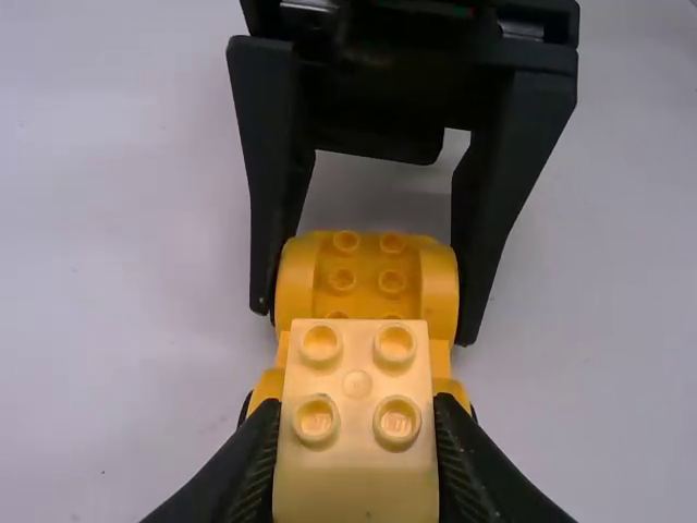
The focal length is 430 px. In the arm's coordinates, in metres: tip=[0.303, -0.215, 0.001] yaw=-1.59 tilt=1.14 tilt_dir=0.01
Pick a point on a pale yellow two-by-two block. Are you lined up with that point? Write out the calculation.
Pale yellow two-by-two block: at (356, 491)
Spot straight below the gripper: (360, 420)
Error right in the picture ≈ 0.000 m
Error up in the picture ≈ -0.016 m
Picture right, in the arm's axes = (cos(yaw), sin(yaw)) = (cos(-1.59), sin(-1.59)) = (-0.019, -1.000)
Picture up, in the arm's axes = (-sin(yaw), cos(yaw)) = (1.000, -0.019)
Move = error right × picture right + error up × picture up = 0.000 × (-0.019, -1.000) + (-0.016) × (1.000, -0.019) = (-0.016, 0.000) m
Goal = tip + move = (0.303, -0.215) + (-0.016, 0.000) = (0.287, -0.215) m
Distance to move = √((-0.016)² + 0.000²) = 0.016 m
Lined up (within 0.02 m)? 0.016 < 0.02, so yes
